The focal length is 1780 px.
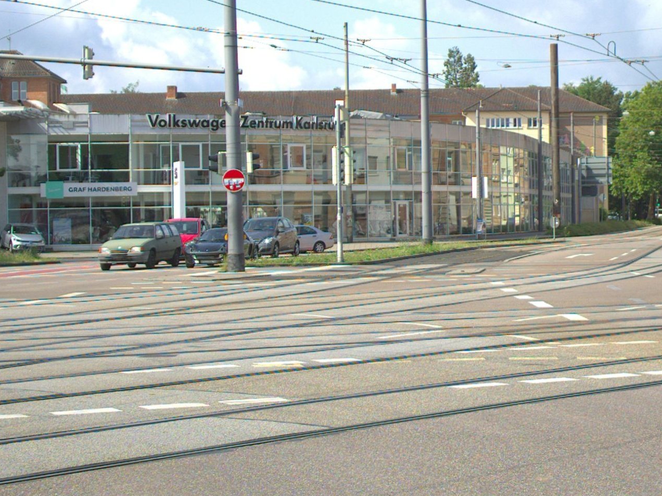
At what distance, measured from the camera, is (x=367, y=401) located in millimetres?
14767

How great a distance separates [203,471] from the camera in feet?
35.6

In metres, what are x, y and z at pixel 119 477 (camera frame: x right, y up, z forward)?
(-1.25, -1.35, 10.60)

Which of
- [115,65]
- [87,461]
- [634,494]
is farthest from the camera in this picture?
[115,65]

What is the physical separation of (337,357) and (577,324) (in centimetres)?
622

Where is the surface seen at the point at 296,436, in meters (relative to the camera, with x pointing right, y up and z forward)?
(-0.24, -1.31, 12.44)

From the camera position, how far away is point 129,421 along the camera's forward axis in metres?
13.6

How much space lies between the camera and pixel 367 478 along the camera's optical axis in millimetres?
10649

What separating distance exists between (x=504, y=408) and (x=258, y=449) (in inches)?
116

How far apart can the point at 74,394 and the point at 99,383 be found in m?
0.96

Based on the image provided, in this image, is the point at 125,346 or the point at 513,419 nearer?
the point at 513,419

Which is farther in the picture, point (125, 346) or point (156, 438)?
point (125, 346)

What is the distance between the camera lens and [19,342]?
74.2 ft

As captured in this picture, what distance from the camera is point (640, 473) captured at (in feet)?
35.5

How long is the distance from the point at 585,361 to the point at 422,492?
8.72m

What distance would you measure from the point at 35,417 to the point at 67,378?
148 inches

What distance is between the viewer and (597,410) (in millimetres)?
13896

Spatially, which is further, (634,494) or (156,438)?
(156,438)

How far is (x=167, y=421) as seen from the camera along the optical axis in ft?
44.3

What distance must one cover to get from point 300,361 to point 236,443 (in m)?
6.96

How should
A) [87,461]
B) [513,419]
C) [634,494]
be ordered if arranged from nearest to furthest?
1. [634,494]
2. [87,461]
3. [513,419]

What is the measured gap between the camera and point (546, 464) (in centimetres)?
1121

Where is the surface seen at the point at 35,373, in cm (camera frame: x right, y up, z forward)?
(-296, -125, 1800)
